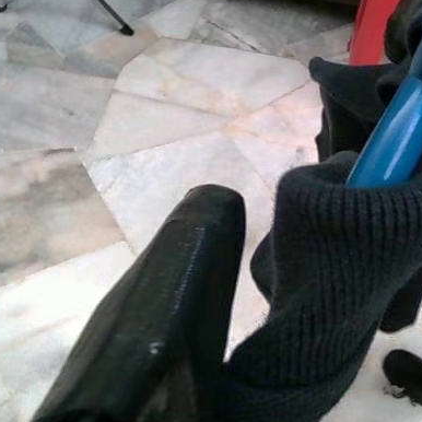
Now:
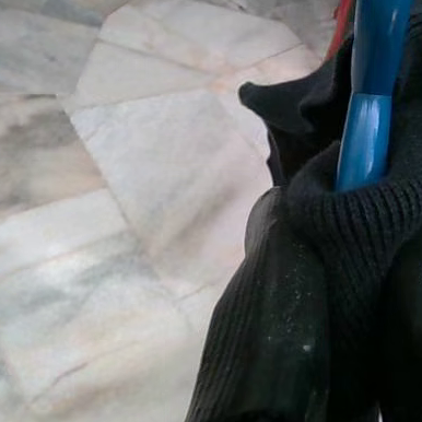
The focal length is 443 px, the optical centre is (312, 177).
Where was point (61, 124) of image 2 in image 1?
[80, 177]
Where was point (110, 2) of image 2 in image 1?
[126, 53]
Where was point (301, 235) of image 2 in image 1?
on the gripper
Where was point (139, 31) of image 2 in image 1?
[154, 79]
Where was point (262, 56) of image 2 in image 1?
[277, 94]
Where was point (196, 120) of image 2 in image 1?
[212, 165]
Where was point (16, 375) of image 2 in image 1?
out of view
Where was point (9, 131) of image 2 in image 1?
[29, 188]
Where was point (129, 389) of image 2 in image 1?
out of view
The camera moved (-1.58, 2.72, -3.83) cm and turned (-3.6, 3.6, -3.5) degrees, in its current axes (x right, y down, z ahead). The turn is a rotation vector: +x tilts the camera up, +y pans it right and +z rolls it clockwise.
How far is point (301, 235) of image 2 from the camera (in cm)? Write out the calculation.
In image 1: it moves with the camera, so can't triangulate
Depth by eye ≈ 6.7 cm
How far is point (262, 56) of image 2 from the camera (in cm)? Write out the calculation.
In image 1: (277, 94)
Lens distortion: small
Without the rotation = (277, 94) rotated by (3.6, -3.6, 3.5) degrees = (254, 61)
Parallax in x = 254 - 262 = -8 px, too small to triangulate
Depth by eye ≈ 121.4 cm
